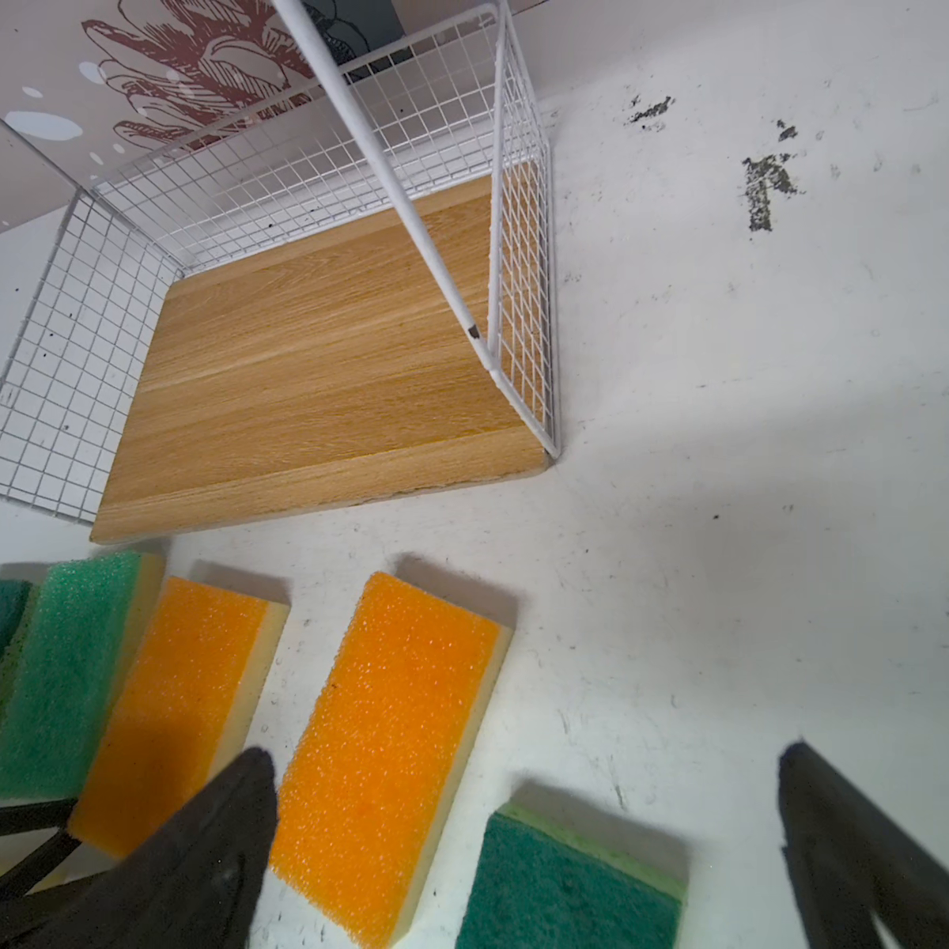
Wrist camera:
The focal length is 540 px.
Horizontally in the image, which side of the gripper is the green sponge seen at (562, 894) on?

right

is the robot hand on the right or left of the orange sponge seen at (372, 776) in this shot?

right

